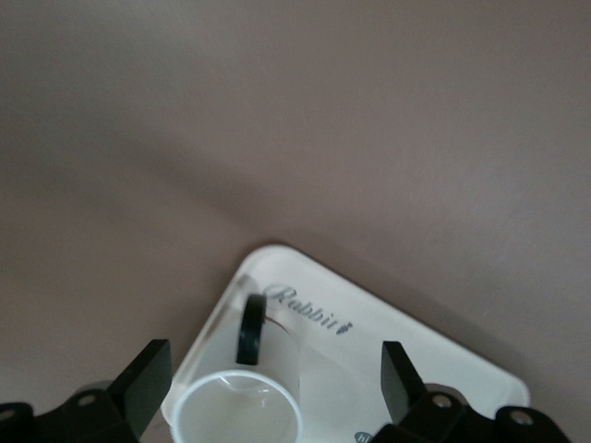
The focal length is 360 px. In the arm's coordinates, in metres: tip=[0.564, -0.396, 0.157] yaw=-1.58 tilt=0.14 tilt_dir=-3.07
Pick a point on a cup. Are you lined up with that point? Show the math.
Cup: pixel (241, 399)
Going straight down, the gripper lands at: (284, 258)
Offset right in the picture ≈ -0.044 m
Offset up in the picture ≈ -0.134 m
Picture right, in the arm's axes = (cos(yaw), sin(yaw)) = (cos(-1.58), sin(-1.58)) = (-0.009, -1.000)
Picture up, in the arm's axes = (-sin(yaw), cos(yaw)) = (1.000, -0.009)
Move = offset right · picture right + offset up · picture up = -0.044 · (-0.009, -1.000) + (-0.134) · (1.000, -0.009) = (-0.134, 0.045) m
Target = tip + move = (0.564, -0.396) + (-0.134, 0.045) = (0.430, -0.351) m
Length of the move = √((-0.134)² + 0.045²) = 0.141 m
Lined up (within 0.02 m)? 0.141 ≥ 0.02, so no
